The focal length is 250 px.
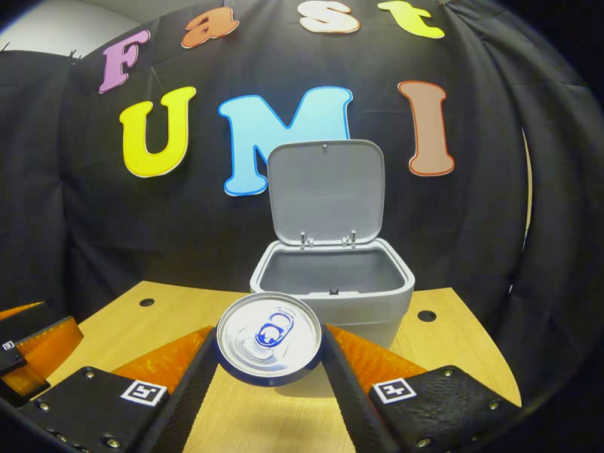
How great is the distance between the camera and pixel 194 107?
55.3cm

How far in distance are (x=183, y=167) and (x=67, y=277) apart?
760mm

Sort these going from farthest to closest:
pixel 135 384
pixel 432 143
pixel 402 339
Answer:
1. pixel 432 143
2. pixel 402 339
3. pixel 135 384

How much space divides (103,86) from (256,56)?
64.0cm

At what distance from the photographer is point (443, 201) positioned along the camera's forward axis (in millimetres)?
593

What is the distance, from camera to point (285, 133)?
543mm

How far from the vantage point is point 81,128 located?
1.866 feet

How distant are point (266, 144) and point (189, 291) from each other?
1.936 ft

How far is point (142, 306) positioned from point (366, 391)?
29.71 inches

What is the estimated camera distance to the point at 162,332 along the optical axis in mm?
484

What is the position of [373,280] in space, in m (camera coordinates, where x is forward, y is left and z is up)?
(0.432, -0.137, -0.115)

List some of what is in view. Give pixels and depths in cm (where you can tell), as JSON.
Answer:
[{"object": "pale grey plastic desktop bin", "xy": [331, 287], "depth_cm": 45.1}, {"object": "desk", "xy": [266, 446]}, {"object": "can", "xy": [269, 336], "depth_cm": 12.3}]

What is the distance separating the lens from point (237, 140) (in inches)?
22.04

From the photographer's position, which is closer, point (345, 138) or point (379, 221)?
point (379, 221)

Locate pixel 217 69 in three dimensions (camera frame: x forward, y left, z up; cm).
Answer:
(52.3, 22.3, 51.7)

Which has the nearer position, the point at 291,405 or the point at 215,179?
the point at 291,405

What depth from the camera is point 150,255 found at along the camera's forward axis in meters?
0.698

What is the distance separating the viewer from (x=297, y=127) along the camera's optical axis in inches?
21.16
